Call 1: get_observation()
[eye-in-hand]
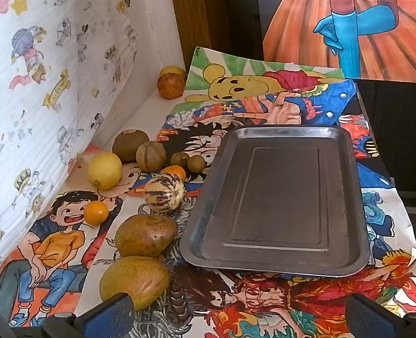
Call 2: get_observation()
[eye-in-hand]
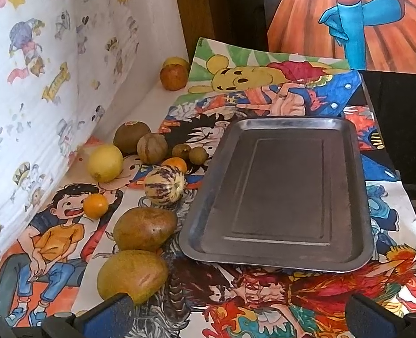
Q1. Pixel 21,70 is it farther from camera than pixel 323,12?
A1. No.

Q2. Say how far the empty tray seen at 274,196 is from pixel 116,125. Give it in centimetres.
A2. 38.3 cm.

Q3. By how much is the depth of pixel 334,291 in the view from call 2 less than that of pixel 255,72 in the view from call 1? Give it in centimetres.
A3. 50.0 cm.

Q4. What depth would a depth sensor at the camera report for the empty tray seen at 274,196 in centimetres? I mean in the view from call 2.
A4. 39.3 cm.

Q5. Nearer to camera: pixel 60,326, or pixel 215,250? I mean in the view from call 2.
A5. Pixel 60,326.

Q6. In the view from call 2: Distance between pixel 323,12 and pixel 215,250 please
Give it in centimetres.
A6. 80.0 cm.

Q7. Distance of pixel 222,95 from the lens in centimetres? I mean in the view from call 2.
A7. 61.7 cm.

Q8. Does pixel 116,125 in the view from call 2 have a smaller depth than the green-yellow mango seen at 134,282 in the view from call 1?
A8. No.

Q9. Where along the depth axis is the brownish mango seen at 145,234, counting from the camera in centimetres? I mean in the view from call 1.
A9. 33.5 cm.

